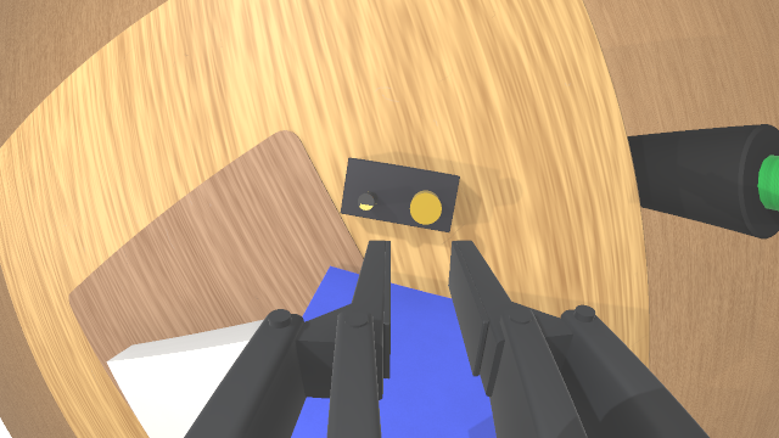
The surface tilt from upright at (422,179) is 90°.
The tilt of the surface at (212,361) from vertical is 90°.
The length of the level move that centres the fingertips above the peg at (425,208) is 0.9 centimetres.
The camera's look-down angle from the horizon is 80°.
